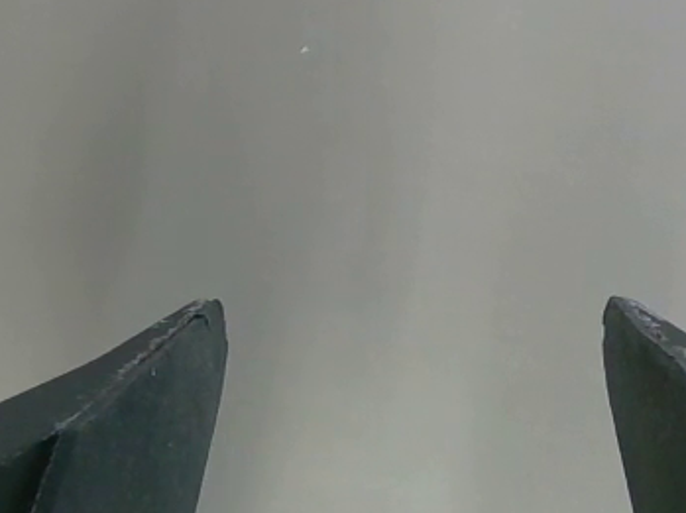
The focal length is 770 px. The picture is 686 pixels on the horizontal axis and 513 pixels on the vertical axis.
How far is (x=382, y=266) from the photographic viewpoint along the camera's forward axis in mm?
352

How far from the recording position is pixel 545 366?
36.3 centimetres

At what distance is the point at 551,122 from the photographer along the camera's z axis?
37.2 cm

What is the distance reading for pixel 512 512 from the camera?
0.356m

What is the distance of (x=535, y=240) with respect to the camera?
36.7 cm

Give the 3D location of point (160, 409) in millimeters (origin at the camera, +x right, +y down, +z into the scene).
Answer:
(-26, 22, 116)

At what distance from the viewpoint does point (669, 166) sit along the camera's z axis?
0.383 meters

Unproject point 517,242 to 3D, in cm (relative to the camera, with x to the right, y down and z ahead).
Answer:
(8.4, -0.7, 36.5)

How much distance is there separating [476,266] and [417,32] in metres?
0.115

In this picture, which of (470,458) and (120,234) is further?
(470,458)

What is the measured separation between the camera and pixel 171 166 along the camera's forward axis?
338mm

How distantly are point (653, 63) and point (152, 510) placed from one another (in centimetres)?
35.8

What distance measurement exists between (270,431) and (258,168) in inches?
4.53

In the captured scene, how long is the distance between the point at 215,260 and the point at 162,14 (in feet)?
0.365

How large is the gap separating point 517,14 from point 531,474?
0.224 meters

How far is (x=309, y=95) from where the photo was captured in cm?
35.1

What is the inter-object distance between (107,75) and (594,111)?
0.762ft

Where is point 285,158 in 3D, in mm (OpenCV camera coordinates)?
(-25, -44, 347)

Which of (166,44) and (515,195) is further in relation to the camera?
(515,195)

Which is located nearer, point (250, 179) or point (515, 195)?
point (250, 179)

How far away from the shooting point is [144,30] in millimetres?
339
